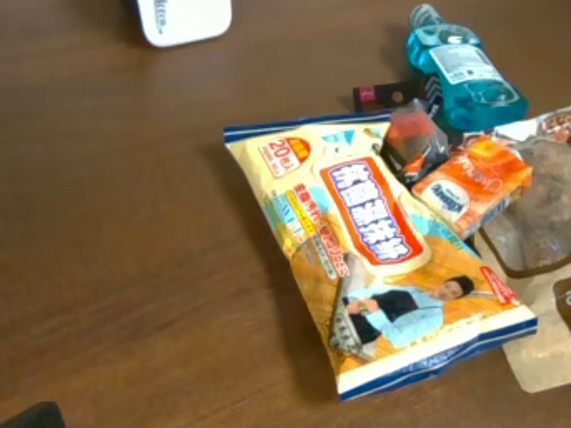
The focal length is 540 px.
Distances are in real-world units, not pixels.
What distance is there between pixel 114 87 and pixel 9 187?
13.4cm

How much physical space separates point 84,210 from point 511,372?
1.018ft

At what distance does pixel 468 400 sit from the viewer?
317 mm

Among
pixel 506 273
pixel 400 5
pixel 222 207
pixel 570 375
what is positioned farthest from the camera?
pixel 400 5

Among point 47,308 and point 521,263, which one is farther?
point 521,263

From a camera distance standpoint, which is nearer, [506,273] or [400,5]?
[506,273]

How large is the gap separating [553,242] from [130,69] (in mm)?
388

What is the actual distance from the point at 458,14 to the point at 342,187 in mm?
391

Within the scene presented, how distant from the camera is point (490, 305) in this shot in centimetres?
31.9

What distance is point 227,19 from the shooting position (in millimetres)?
545

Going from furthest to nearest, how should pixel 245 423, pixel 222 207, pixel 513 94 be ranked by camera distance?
pixel 513 94, pixel 222 207, pixel 245 423

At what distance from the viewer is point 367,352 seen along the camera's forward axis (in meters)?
0.299

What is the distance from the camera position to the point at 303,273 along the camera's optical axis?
1.134 ft

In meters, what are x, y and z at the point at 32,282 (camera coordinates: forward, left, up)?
(0.351, 0.157, -0.043)

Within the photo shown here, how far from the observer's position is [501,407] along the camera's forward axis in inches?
12.41

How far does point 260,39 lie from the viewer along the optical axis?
0.564 metres

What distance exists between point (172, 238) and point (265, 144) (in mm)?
97

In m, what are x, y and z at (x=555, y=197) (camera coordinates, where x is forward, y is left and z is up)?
(0.398, -0.208, 0.013)

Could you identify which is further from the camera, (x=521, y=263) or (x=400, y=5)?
(x=400, y=5)

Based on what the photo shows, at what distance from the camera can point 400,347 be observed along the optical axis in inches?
11.89

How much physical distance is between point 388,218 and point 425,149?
79 mm

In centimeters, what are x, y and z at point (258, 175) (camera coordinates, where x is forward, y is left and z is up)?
(39.3, 1.8, 2.7)

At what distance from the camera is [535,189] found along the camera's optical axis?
0.407 m
